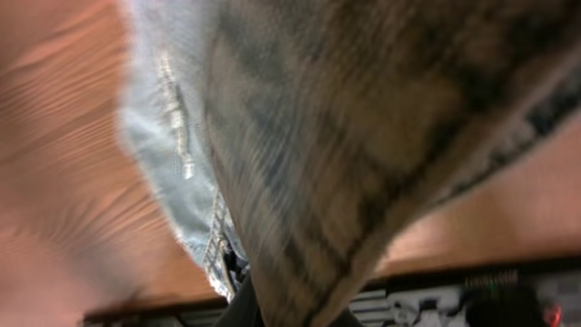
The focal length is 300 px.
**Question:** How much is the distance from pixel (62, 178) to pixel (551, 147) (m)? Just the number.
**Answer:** 0.517

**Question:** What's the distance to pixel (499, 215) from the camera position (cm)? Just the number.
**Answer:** 26.7

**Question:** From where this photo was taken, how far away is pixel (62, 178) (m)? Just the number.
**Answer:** 0.372

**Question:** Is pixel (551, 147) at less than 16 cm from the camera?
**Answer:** Nope.

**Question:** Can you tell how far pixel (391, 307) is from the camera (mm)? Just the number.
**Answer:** 333

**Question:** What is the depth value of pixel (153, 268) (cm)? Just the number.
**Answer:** 42.3

